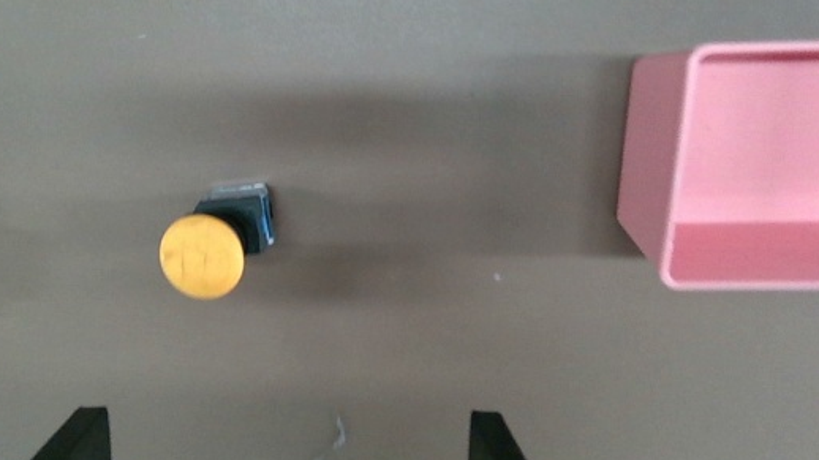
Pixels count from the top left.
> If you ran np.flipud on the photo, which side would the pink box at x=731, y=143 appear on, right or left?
right
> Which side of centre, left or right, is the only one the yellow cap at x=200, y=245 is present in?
left
